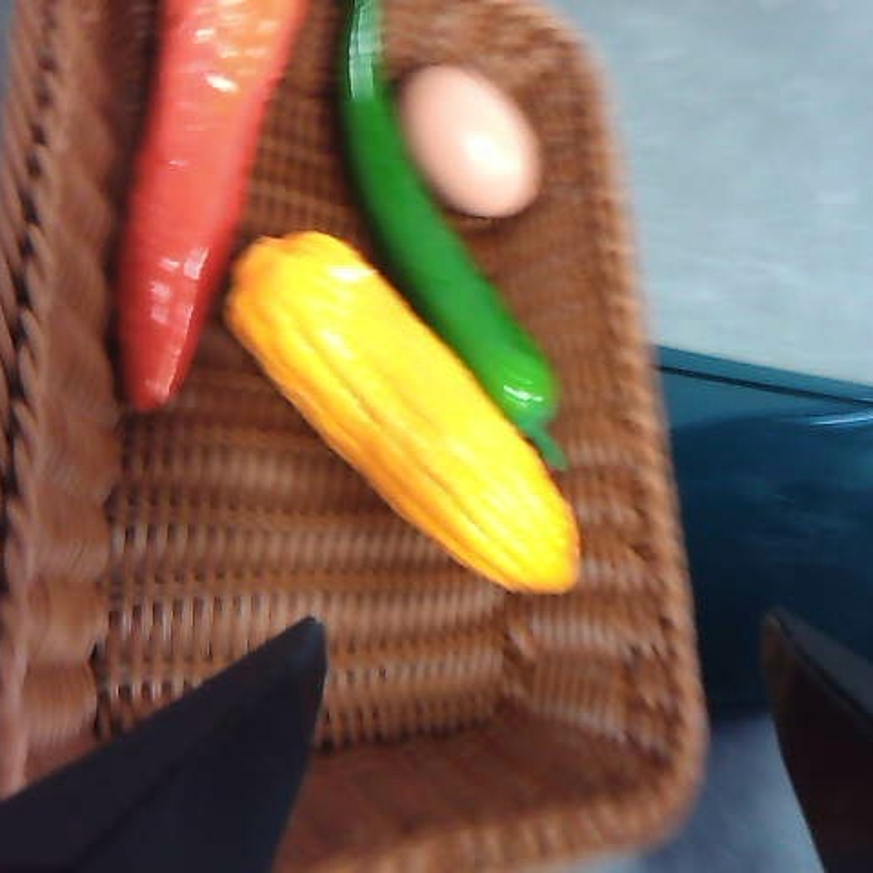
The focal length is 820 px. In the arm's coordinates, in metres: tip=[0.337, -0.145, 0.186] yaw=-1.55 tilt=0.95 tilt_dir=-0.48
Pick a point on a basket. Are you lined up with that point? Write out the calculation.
Basket: pixel (502, 728)
Where the gripper would land if lowered straight down: (251, 729)
Offset right in the picture ~ 0.080 m
Offset up in the picture ~ 0.003 m
Picture right, in the arm's axes = (cos(yaw), sin(yaw)) = (cos(-1.55), sin(-1.55)) = (0.021, -1.000)
Picture up, in the arm's axes = (-sin(yaw), cos(yaw)) = (1.000, 0.021)
Move = offset right * picture right + offset up * picture up = 0.080 * (0.021, -1.000) + 0.003 * (1.000, 0.021) = (0.005, -0.080) m
Goal = tip + move = (0.337, -0.145) + (0.005, -0.080) = (0.342, -0.225) m
Length of the move = sqrt(0.005**2 + (-0.080)**2) = 0.080 m
Lined up (within 0.02 m)? 0.080 >= 0.02, so no
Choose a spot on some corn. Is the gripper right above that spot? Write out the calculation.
Corn: pixel (384, 391)
Where the gripper would land if lowered straight down: (251, 729)
Offset right in the picture ~ 0.011 m
Offset up in the picture ~ 0.092 m
Picture right, in the arm's axes = (cos(yaw), sin(yaw)) = (cos(-1.55), sin(-1.55)) = (0.021, -1.000)
Picture up, in the arm's axes = (-sin(yaw), cos(yaw)) = (1.000, 0.021)
Move = offset right * picture right + offset up * picture up = 0.011 * (0.021, -1.000) + 0.092 * (1.000, 0.021) = (0.092, -0.009) m
Goal = tip + move = (0.337, -0.145) + (0.092, -0.009) = (0.429, -0.154) m
Length of the move = sqrt(0.092**2 + (-0.009)**2) = 0.092 m
Lined up (within 0.02 m)? 0.092 >= 0.02, so no
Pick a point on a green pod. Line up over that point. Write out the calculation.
Green pod: pixel (426, 255)
Where the gripper would land if lowered straight down: (251, 729)
Offset right in the picture ~ 0.027 m
Offset up in the picture ~ 0.157 m
Picture right, in the arm's axes = (cos(yaw), sin(yaw)) = (cos(-1.55), sin(-1.55)) = (0.021, -1.000)
Picture up, in the arm's axes = (-sin(yaw), cos(yaw)) = (1.000, 0.021)
Move = offset right * picture right + offset up * picture up = 0.027 * (0.021, -1.000) + 0.157 * (1.000, 0.021) = (0.158, -0.024) m
Goal = tip + move = (0.337, -0.145) + (0.158, -0.024) = (0.495, -0.169) m
Length of the move = sqrt(0.158**2 + (-0.024)**2) = 0.160 m
Lined up before the move (within 0.02 m)? 0.160 >= 0.02, so no
